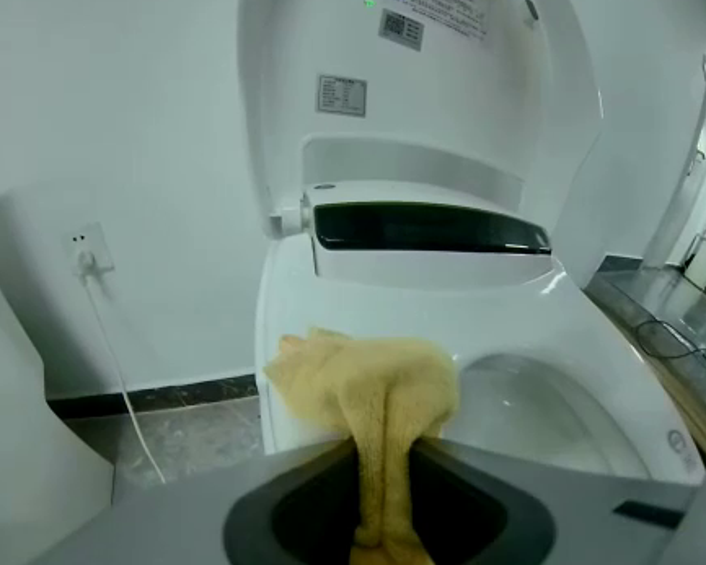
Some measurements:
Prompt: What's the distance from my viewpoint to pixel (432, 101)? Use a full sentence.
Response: The distance between the camera and pixel (432, 101) comes out to 23.5 cm.

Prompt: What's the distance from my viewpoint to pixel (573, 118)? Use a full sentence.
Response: The distance between the camera and pixel (573, 118) comes out to 23.6 cm.

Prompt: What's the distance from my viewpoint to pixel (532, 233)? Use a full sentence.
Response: The distance between the camera and pixel (532, 233) comes out to 25.2 cm.

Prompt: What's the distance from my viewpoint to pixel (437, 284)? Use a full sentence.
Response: The distance between the camera and pixel (437, 284) comes out to 20.7 cm.

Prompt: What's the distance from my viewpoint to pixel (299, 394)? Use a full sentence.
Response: The distance between the camera and pixel (299, 394) comes out to 10.0 cm.

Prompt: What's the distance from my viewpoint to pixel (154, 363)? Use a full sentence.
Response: The distance between the camera and pixel (154, 363) comes out to 44.5 cm.

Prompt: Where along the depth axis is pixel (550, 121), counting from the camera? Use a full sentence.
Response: The z-distance from the camera to pixel (550, 121) is 26.4 cm.

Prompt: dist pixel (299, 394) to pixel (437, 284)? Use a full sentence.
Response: The direct distance between pixel (299, 394) and pixel (437, 284) works out to 15.3 cm.

